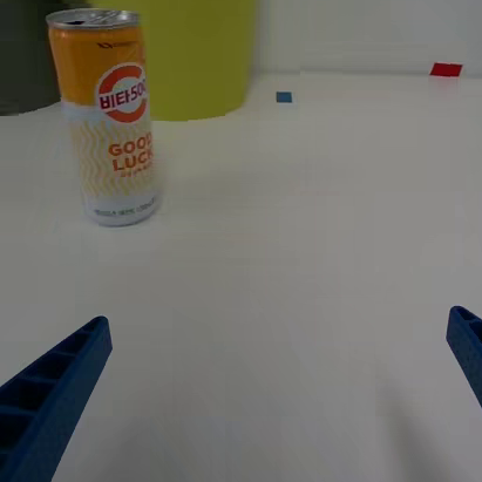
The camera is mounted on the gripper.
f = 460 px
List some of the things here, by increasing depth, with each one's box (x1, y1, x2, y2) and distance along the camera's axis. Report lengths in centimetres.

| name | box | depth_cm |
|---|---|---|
| orange soda can | [47, 8, 158, 226] | 25.1 |
| blue square | [276, 91, 292, 103] | 55.9 |
| red square | [430, 62, 462, 77] | 66.2 |

